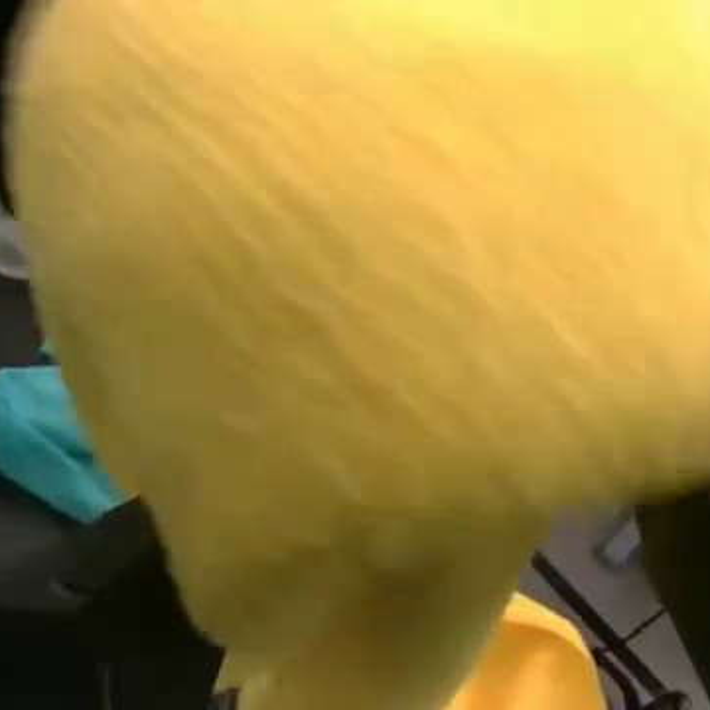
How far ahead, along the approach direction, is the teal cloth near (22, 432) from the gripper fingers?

Something like 24.0 cm.

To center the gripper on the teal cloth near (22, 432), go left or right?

The answer is left.

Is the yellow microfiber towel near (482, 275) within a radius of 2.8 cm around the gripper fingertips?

no

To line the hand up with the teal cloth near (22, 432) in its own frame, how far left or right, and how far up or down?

It's 23.1 cm to the left and 11.8 cm down.

